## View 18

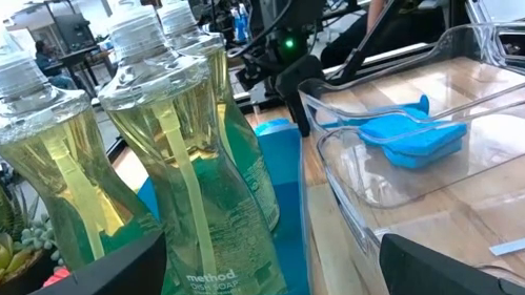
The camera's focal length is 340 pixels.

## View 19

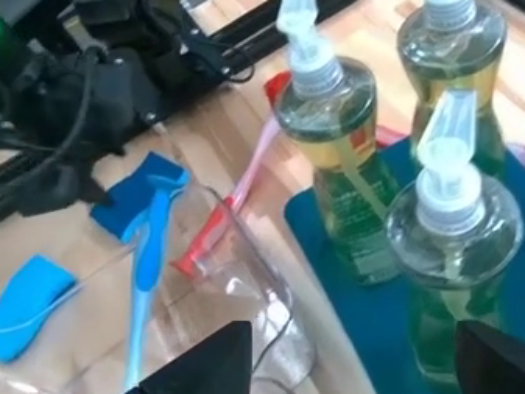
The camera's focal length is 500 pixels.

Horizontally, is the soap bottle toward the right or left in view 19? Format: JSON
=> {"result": "right"}
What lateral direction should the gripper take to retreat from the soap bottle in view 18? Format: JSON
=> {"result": "right"}
